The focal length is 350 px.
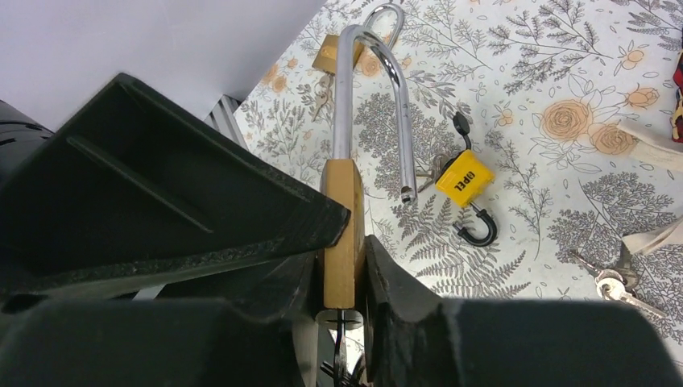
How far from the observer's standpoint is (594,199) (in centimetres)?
29.3

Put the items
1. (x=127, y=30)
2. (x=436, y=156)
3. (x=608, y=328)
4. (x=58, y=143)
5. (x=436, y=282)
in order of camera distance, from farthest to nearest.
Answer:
(x=127, y=30) > (x=436, y=156) > (x=436, y=282) > (x=58, y=143) > (x=608, y=328)

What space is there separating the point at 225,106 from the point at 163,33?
15.0 centimetres

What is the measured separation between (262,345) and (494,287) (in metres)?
0.32

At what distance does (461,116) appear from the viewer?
345 mm

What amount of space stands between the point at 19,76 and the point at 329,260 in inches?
23.92

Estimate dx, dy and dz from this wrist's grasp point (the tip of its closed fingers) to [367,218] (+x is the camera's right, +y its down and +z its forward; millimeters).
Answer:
(28, 6, 266)

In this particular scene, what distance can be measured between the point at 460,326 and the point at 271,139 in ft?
1.74

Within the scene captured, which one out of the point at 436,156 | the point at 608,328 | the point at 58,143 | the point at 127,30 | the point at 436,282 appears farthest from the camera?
the point at 127,30

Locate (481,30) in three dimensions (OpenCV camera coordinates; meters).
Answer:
(0.149, -0.183, 0.378)

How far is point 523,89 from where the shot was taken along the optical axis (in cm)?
34.1

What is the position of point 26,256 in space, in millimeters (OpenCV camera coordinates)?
(-87, 16, 95)

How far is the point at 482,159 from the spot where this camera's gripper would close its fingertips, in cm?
25.3

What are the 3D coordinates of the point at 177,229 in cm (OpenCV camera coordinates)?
(-4.8, 0.9, 9.9)

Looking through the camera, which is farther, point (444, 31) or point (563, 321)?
point (444, 31)

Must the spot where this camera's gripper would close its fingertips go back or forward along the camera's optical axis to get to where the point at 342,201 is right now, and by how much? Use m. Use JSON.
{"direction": "back", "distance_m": 0.045}

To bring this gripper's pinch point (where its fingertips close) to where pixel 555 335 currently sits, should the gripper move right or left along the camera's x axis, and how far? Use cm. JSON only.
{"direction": "right", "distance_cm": 2.0}

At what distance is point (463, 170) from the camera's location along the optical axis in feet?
1.08

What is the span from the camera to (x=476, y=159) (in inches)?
12.98

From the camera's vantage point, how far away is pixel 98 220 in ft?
0.33

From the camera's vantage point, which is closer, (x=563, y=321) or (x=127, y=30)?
(x=563, y=321)

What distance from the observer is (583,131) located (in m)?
0.31

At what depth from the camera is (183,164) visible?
103 millimetres

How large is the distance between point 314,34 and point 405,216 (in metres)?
0.33

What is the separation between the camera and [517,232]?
32.2 cm

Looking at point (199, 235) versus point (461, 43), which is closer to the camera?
point (199, 235)

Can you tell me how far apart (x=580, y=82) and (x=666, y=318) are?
204 mm
